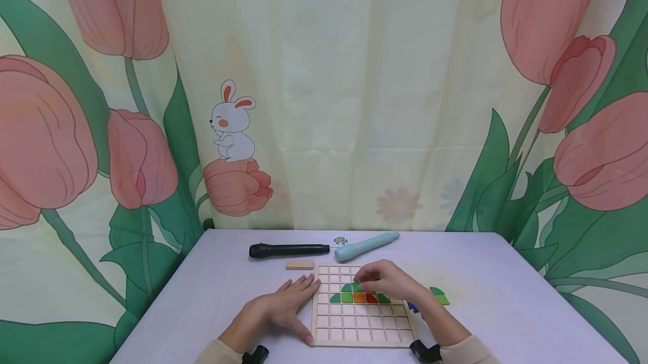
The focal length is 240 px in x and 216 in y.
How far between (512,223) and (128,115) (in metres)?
1.17

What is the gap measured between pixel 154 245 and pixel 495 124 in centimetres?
98.0

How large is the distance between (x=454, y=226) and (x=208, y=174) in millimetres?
824

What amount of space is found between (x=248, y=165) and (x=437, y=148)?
1.858 feet

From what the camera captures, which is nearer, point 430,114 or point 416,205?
point 430,114

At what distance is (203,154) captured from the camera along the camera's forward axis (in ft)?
2.25

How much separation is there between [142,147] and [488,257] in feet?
3.28

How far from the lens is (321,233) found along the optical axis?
79.9cm

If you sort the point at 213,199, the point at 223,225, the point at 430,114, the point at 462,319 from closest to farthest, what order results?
the point at 462,319
the point at 430,114
the point at 213,199
the point at 223,225

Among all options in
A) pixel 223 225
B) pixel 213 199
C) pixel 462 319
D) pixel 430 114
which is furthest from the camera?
pixel 223 225

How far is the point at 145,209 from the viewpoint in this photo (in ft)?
2.00

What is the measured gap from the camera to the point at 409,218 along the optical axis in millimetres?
799

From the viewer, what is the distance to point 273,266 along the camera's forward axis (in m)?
0.67

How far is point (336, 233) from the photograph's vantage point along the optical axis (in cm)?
79.9

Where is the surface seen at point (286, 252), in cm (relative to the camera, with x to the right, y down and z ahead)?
(-10.1, 22.9, 70.1)

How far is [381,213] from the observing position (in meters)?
0.79

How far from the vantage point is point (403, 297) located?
472 mm

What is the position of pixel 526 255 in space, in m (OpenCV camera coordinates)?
(0.611, 0.239, 0.702)

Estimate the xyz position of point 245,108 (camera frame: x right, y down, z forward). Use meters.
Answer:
(-0.204, -0.220, 0.640)

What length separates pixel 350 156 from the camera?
0.68m

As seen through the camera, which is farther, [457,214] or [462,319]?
[457,214]

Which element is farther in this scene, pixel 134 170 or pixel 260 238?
pixel 260 238

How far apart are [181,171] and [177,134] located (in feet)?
0.40
